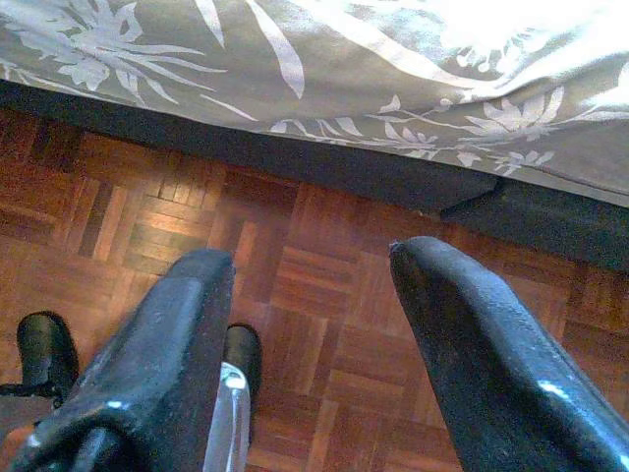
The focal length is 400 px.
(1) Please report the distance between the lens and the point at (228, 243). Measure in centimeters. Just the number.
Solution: 67.0
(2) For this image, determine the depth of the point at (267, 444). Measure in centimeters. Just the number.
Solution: 65.7
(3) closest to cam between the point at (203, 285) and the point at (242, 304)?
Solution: point at (203, 285)
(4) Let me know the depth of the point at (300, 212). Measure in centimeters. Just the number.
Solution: 68.3
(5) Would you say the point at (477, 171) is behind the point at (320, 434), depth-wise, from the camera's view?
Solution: no
